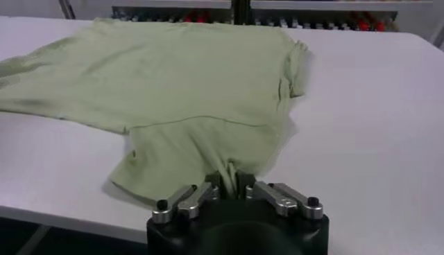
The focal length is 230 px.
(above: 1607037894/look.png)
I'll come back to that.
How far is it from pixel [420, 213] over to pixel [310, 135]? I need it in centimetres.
They're about 14.7 cm apart.
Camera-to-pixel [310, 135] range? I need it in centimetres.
That's 33.2 cm.
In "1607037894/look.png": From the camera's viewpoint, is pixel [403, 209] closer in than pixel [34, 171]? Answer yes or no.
yes
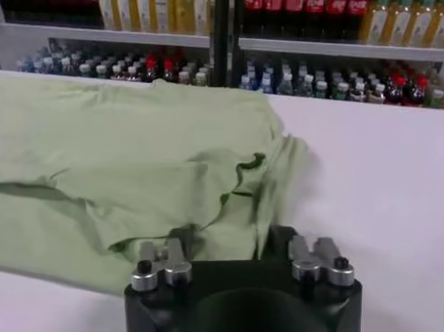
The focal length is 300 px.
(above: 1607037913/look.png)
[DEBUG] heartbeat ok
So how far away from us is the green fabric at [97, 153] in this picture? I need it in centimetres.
32.6 cm, roughly.
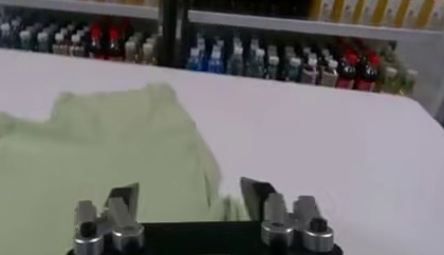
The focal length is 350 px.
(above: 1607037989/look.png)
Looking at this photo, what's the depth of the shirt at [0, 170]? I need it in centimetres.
Maybe 33.6 cm.
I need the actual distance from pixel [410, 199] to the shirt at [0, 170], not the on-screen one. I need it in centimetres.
approx 43.6 cm
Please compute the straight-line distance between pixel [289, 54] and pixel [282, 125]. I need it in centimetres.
Best guess: 95.7 cm.
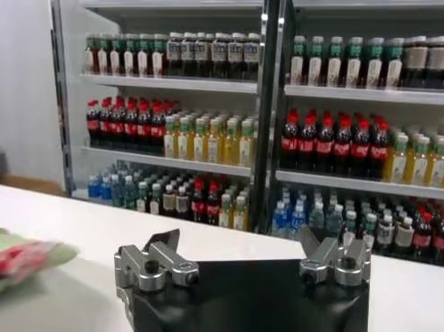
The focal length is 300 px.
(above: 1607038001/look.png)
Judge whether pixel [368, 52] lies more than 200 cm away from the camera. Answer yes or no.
no
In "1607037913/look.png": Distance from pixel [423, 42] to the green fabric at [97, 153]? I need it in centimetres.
Around 117.1 cm, point to point.
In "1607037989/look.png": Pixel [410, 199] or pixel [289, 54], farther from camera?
Pixel [289, 54] sits farther back.
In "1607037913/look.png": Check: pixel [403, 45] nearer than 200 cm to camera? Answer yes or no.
yes
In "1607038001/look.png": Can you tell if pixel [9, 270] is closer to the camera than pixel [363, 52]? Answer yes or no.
yes
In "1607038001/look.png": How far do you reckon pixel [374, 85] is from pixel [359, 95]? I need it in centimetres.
About 8.9 cm, straight-line.
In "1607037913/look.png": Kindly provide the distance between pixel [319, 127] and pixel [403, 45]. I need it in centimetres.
About 90.6 cm.
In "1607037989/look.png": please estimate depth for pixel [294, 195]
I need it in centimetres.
I'd say 37.7 cm.
